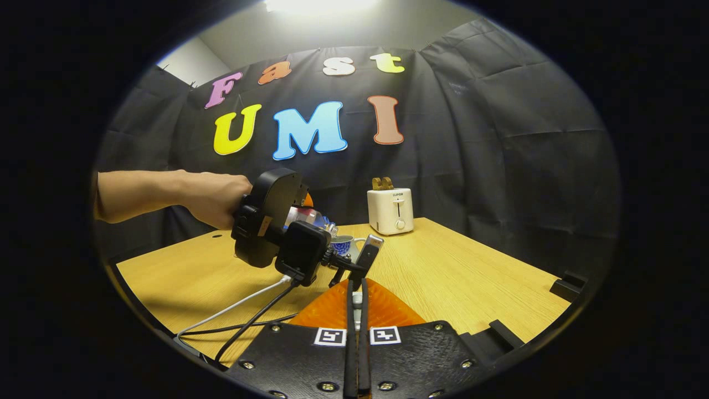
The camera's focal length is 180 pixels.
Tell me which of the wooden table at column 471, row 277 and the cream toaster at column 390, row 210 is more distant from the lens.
cream toaster
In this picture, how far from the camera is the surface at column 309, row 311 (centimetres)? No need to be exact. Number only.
9
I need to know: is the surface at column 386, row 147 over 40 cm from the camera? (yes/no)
Yes
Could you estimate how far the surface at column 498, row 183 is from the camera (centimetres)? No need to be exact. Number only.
55
